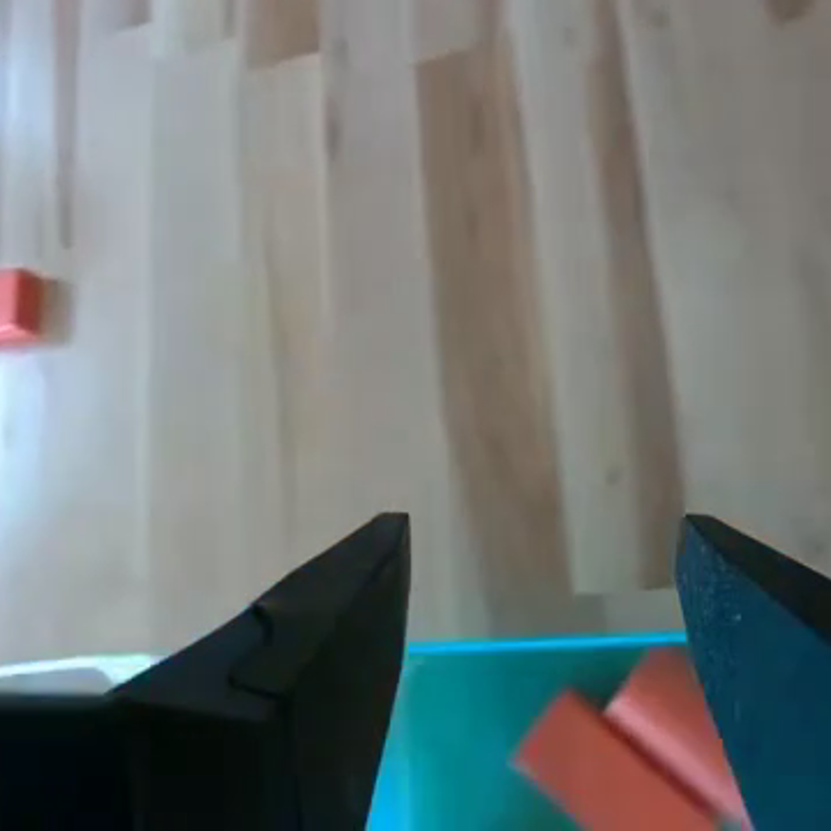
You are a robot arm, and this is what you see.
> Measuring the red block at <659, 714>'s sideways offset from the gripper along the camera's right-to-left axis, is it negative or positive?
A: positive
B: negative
B
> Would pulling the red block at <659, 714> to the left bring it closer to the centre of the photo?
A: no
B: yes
B
